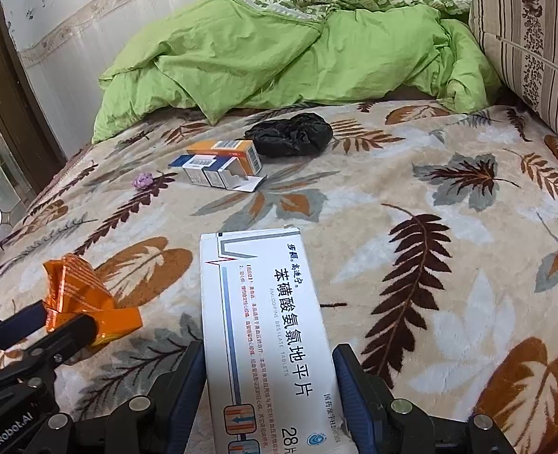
Question: Can you tell if the point at (496, 212) is closer to the camera than the point at (87, 56)? (Y/N)
Answer: Y.

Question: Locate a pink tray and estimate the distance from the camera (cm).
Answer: I can't tell, because I don't see any pink tray.

Question: Looking at this photo, is the point at (486, 103) farther from the camera than the point at (167, 202)? (Y/N)
Answer: Y.

Question: Can you estimate how far the long white pill box located at (273, 351) is from the point at (150, 53)? [cm] A rough figure will do.
Answer: 74 centimeters.

